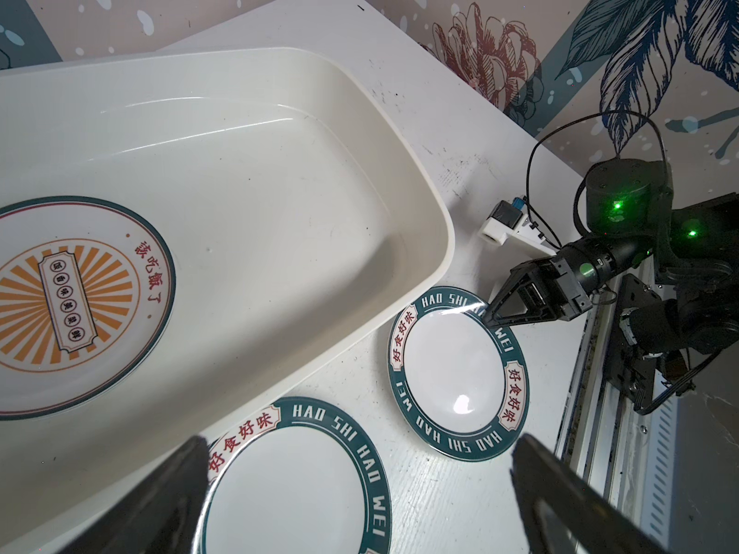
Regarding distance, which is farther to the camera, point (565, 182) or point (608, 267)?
point (565, 182)

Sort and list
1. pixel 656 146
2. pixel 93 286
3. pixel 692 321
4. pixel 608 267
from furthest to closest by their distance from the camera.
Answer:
pixel 656 146, pixel 692 321, pixel 608 267, pixel 93 286

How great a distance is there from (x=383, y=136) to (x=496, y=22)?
1.352 feet

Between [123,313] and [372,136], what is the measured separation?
1.047ft

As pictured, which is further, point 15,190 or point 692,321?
point 692,321

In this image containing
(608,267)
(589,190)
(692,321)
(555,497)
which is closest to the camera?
(555,497)

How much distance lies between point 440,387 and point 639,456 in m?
0.282

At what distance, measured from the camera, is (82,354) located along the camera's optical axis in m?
0.254

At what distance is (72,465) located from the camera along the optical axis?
23.9 cm

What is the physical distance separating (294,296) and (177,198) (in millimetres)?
167

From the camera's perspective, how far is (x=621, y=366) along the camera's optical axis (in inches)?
17.79

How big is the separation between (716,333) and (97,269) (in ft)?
2.164

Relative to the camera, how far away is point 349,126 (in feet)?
1.344

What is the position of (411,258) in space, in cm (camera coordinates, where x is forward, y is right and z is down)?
(38.8, 5.1, -2.2)

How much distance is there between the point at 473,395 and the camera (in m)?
0.369

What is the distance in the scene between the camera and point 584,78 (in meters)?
0.566

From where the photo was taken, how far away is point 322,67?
1.251 ft

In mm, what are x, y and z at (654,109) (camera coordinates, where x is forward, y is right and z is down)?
(542, 485, -267)

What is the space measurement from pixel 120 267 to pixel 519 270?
437 mm

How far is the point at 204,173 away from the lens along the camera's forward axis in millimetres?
361

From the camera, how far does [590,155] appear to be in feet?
2.110

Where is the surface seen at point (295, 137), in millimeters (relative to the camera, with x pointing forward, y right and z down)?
(422, -101, -179)

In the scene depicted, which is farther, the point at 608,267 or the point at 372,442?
the point at 608,267
